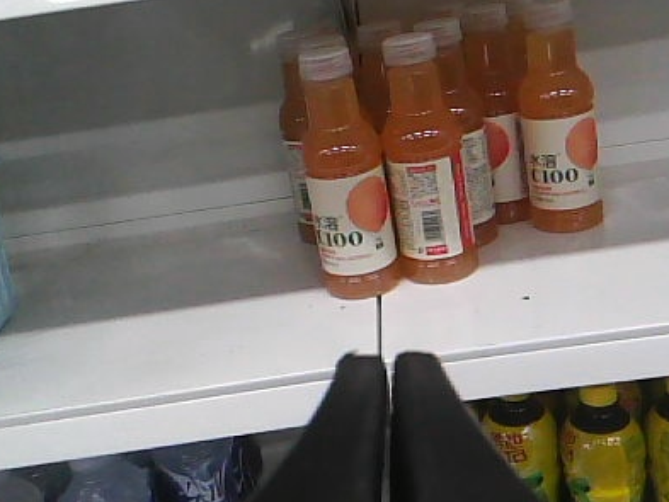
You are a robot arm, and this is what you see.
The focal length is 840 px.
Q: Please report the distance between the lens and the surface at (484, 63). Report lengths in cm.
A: 71.4 centimeters
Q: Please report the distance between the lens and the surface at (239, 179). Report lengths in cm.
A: 89.1 centimeters
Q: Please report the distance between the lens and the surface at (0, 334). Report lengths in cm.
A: 73.7 centimeters
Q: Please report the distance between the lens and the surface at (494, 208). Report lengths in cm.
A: 73.4 centimeters
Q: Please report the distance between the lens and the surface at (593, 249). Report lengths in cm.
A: 68.5 centimeters
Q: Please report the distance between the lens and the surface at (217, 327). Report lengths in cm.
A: 68.0 centimeters
